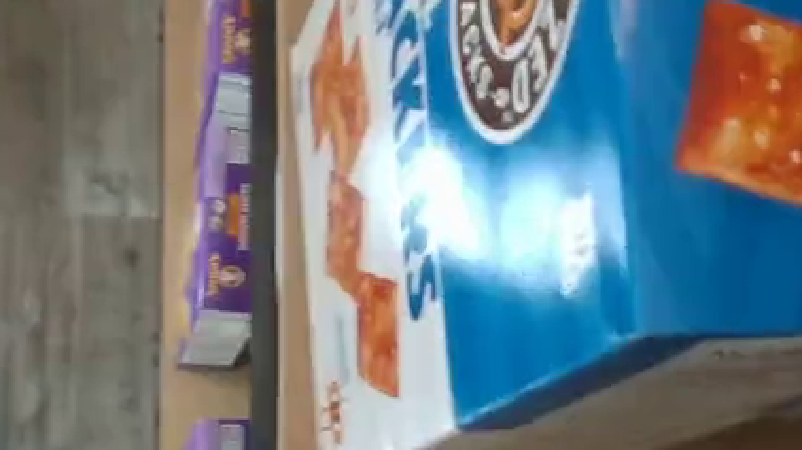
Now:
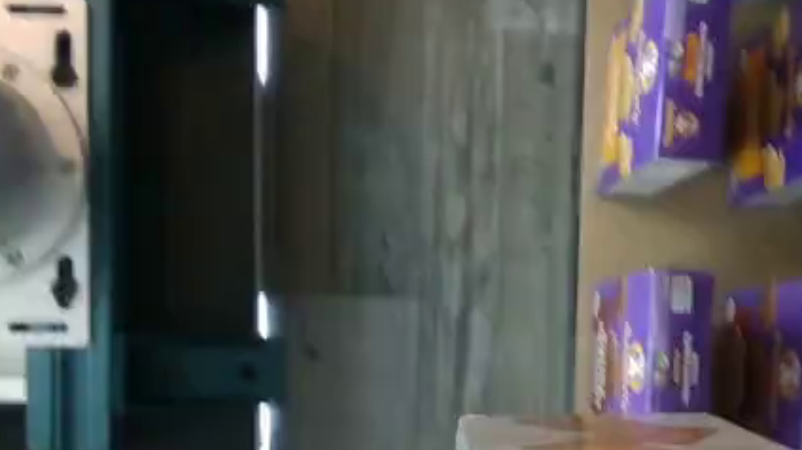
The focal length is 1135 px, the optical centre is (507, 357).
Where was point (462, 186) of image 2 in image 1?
[35, 367]
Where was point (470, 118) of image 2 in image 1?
[44, 298]
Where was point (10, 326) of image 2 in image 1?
out of view
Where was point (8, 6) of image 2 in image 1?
out of view
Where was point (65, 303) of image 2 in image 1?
out of view
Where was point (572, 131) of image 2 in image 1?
[158, 311]
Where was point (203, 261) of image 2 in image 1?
out of view
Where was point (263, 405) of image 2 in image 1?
out of view
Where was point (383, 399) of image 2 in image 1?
out of view
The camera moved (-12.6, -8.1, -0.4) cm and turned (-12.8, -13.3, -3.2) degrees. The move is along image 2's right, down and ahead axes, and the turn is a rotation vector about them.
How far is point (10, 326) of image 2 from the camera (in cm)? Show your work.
Same point in image 1: out of view, so can't triangulate
Depth ≈ 62.0 cm
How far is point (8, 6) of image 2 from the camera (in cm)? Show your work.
Same point in image 1: out of view, so can't triangulate
Depth ≈ 61.4 cm
